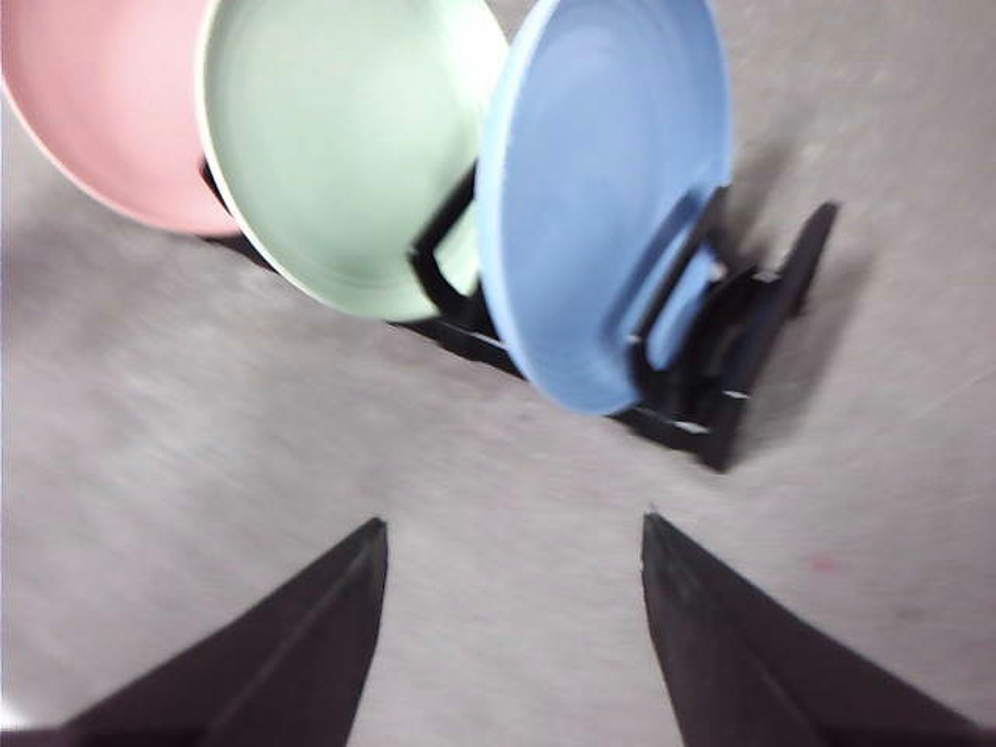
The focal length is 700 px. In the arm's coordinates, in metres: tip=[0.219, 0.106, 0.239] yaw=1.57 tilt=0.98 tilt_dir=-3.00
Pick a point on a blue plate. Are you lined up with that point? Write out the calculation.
Blue plate: at (607, 151)
Going straight down, the gripper lands at: (610, 723)
Offset right in the picture ~ 0.024 m
Offset up in the picture ~ 0.224 m
Picture right, in the arm's axes = (cos(yaw), sin(yaw)) = (cos(1.57), sin(1.57)) = (0.001, 1.000)
Picture up, in the arm's axes = (-sin(yaw), cos(yaw)) = (-1.000, 0.001)
Move = offset right * picture right + offset up * picture up = 0.024 * (0.001, 1.000) + 0.224 * (-1.000, 0.001) = (-0.224, 0.024) m
Target = tip + move = (0.219, 0.106) + (-0.224, 0.024) = (-0.005, 0.130) m
Length of the move = sqrt((-0.224)**2 + 0.024**2) = 0.225 m
Lined up (within 0.02 m)? 0.225 >= 0.02, so no
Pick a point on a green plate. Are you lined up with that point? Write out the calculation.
Green plate: at (340, 108)
Going straight down, the gripper lands at: (610, 723)
Offset right in the picture ~ -0.111 m
Offset up in the picture ~ 0.276 m
Picture right, in the arm's axes = (cos(yaw), sin(yaw)) = (cos(1.57), sin(1.57)) = (0.001, 1.000)
Picture up, in the arm's axes = (-sin(yaw), cos(yaw)) = (-1.000, 0.001)
Move = offset right * picture right + offset up * picture up = -0.111 * (0.001, 1.000) + 0.276 * (-1.000, 0.001) = (-0.276, -0.111) m
Target = tip + move = (0.219, 0.106) + (-0.276, -0.111) = (-0.057, -0.005) m
Length of the move = sqrt((-0.276)**2 + (-0.111)**2) = 0.297 m
Lined up (within 0.02 m)? 0.297 >= 0.02, so no
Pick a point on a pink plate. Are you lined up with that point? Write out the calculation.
Pink plate: at (98, 70)
Going straight down, the gripper lands at: (610, 723)
Offset right in the picture ~ -0.267 m
Offset up in the picture ~ 0.334 m
Picture right, in the arm's axes = (cos(yaw), sin(yaw)) = (cos(1.57), sin(1.57)) = (0.001, 1.000)
Picture up, in the arm's axes = (-sin(yaw), cos(yaw)) = (-1.000, 0.001)
Move = offset right * picture right + offset up * picture up = -0.267 * (0.001, 1.000) + 0.334 * (-1.000, 0.001) = (-0.334, -0.267) m
Target = tip + move = (0.219, 0.106) + (-0.334, -0.267) = (-0.115, -0.161) m
Length of the move = sqrt((-0.334)**2 + (-0.267)**2) = 0.428 m
Lined up (within 0.02 m)? 0.428 >= 0.02, so no
